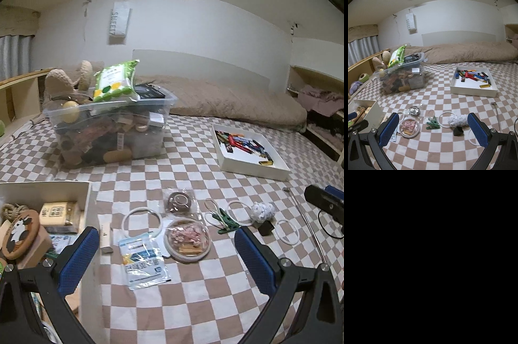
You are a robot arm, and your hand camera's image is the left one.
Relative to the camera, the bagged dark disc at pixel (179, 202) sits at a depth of 33.3 cm.
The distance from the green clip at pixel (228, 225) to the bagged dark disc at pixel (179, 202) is 11.2 cm.
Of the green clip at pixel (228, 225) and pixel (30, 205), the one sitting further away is the green clip at pixel (228, 225).
